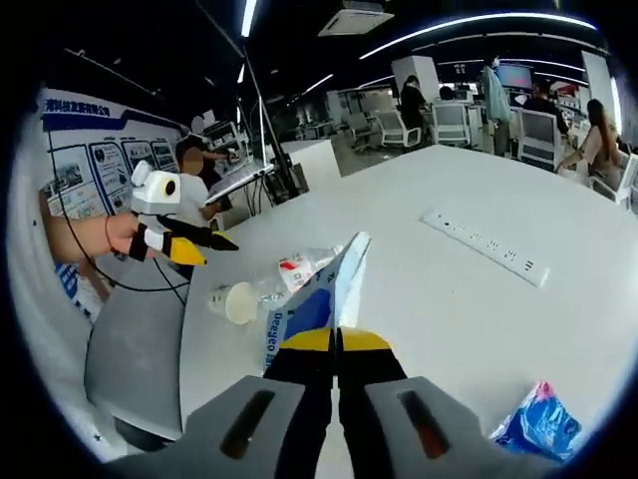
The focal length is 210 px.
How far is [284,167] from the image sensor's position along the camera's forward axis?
0.823m

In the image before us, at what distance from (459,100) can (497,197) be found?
3.105 m

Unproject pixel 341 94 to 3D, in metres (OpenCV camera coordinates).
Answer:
(0.253, -3.490, 4.531)

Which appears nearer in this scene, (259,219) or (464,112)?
(259,219)

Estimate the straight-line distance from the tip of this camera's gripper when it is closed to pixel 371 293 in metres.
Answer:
0.195

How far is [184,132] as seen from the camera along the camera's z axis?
394.5 centimetres

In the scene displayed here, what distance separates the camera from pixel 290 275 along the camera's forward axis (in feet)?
1.088

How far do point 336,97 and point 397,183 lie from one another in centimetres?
510.3

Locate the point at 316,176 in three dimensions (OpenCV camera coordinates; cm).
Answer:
(-15.5, -57.7, 213.5)

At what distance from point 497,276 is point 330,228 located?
15.17 inches

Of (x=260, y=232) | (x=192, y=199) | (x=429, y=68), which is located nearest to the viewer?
(x=260, y=232)

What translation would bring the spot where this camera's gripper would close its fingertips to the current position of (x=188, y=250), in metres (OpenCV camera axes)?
(-0.166, -0.034, 0.063)

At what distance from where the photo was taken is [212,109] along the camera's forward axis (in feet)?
12.424

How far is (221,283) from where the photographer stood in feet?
1.421

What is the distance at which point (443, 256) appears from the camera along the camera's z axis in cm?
32.8

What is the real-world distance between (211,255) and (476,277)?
2.183 feet

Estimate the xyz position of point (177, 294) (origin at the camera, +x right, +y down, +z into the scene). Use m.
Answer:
(-0.383, 0.158, 0.405)

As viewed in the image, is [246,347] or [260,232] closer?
[246,347]

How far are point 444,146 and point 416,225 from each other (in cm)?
77.3

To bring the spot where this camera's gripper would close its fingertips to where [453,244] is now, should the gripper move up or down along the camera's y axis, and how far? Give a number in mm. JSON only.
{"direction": "up", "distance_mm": 31}

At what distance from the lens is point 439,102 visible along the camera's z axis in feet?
6.954

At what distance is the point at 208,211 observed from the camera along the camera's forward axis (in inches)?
55.88

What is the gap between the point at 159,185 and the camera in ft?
0.704

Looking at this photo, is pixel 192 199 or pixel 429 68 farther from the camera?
pixel 429 68

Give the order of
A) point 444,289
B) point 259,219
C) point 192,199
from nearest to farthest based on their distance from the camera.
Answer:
point 444,289 < point 259,219 < point 192,199

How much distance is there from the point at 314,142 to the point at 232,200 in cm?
109.2

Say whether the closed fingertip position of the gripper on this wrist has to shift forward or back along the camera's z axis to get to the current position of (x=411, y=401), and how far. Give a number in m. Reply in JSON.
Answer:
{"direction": "back", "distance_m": 0.084}
